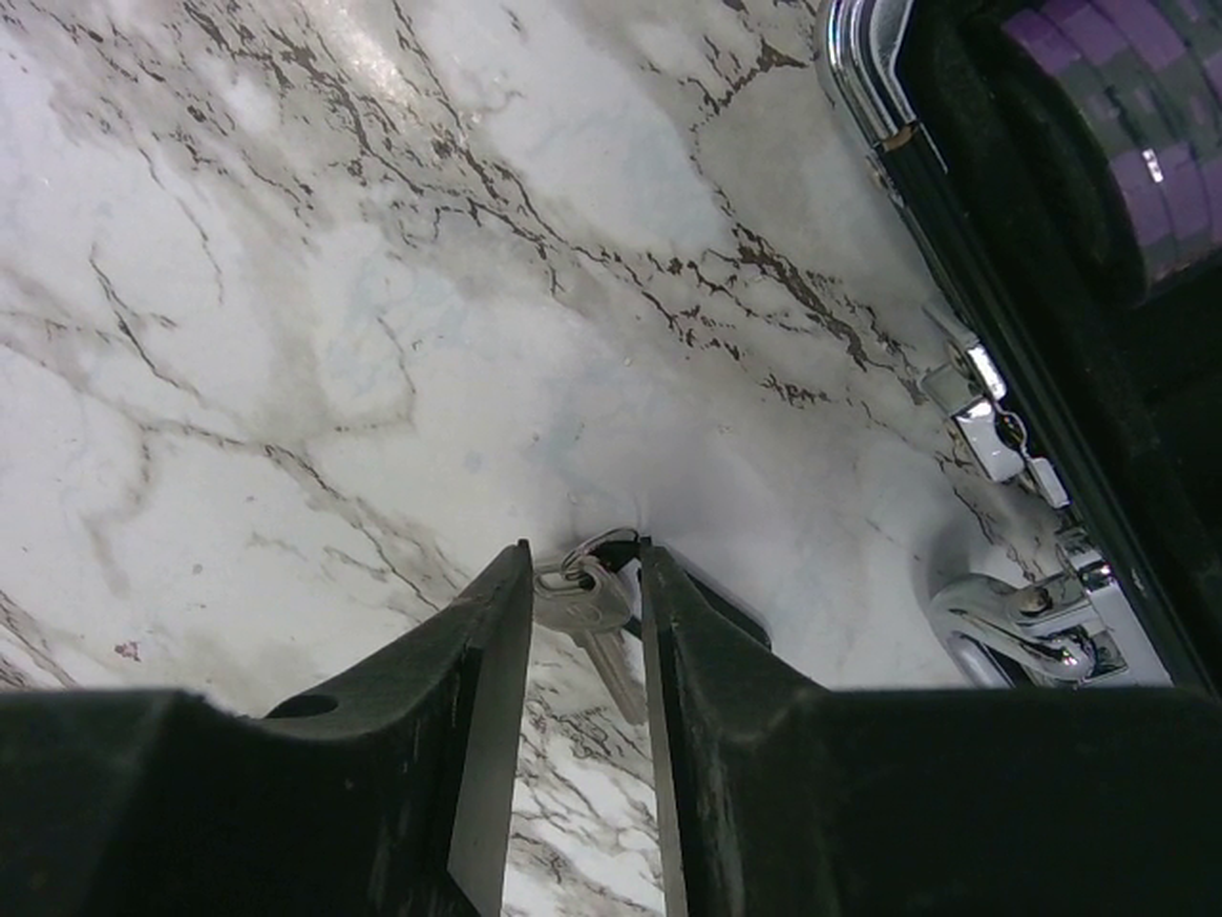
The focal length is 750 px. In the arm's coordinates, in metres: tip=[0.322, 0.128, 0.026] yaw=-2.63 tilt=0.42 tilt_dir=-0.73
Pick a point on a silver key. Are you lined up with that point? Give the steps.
Silver key: pixel (594, 610)
Spot straight below the gripper: (595, 529)
Error right in the image ≈ 0.000 m
Error up in the image ≈ -0.018 m
Image right, in the arm's axes = (cos(yaw), sin(yaw)) = (cos(-2.63), sin(-2.63)) = (-0.872, -0.490)
Image up, in the arm's axes = (-sin(yaw), cos(yaw)) = (0.490, -0.872)
Move = error right · image right + error up · image up = 0.000 · (-0.872, -0.490) + (-0.018) · (0.490, -0.872) = (-0.009, 0.016) m
Target = tip + move = (0.322, 0.128) + (-0.009, 0.016) = (0.313, 0.144) m
Distance to move = √((-0.009)² + 0.016²) = 0.018 m
Lined up (within 0.02 m)? 0.018 < 0.02, so yes
